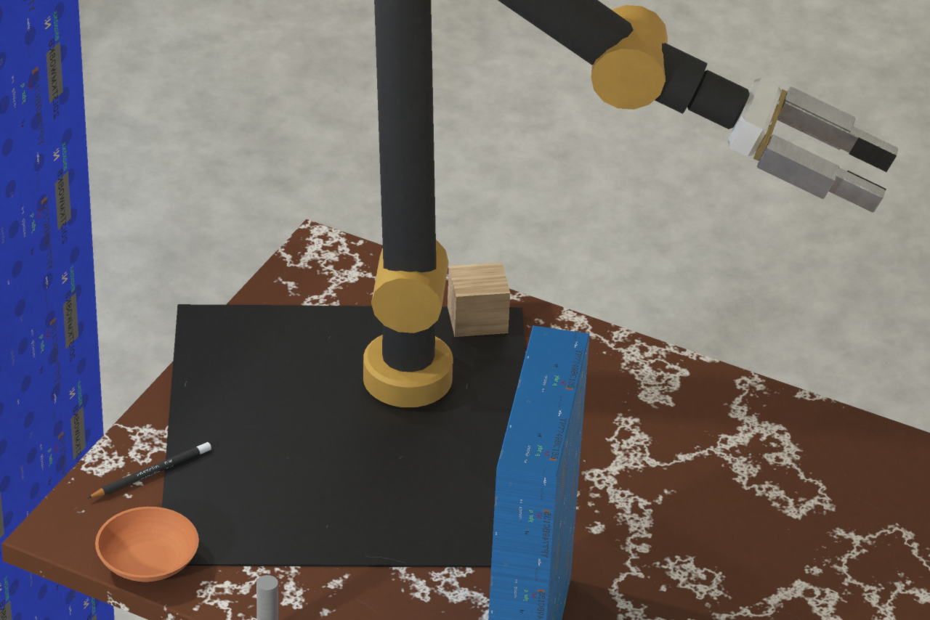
Query: Judging from the image, how far is pixel <115, 480> from the box at <539, 480>? (in m) Format: JSON
Result: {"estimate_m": 0.59}
Query: Camera distance of the bowl at <147, 543>? (in m) Format: JSON
Result: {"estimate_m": 2.85}
Query: Camera distance of the block at <478, 299>? (in m) Format: JSON
Result: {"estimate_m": 3.09}
Query: Next, the distance between the pen at <152, 470> and the bowl at <147, 543>. (in m) Format: JSON
Result: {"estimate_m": 0.10}
Query: Estimate how far from the lens the pen at <152, 470> is. (in m) Format: JSON
Result: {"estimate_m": 2.93}
Query: Determine whether the box at <539, 480> is positioned farther from the camera than pixel <28, 303>. Format: JSON
Result: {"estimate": false}
Query: Could you work out the distance between pixel <166, 324> and pixel <527, 585>? (in m) Format: JSON
Result: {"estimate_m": 2.03}
Query: The block at <478, 299> and pixel <27, 216>: distance? (in m) Format: JSON
Result: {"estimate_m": 0.56}
